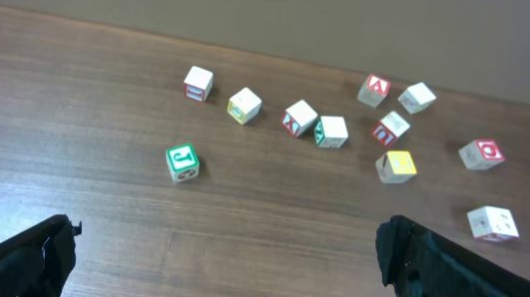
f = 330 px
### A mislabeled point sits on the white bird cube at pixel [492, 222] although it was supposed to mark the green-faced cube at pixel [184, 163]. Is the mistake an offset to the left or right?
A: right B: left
A

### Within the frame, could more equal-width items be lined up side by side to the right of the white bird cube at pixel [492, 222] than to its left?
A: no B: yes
A

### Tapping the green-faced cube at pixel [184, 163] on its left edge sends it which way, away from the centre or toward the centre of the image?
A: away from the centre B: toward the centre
B

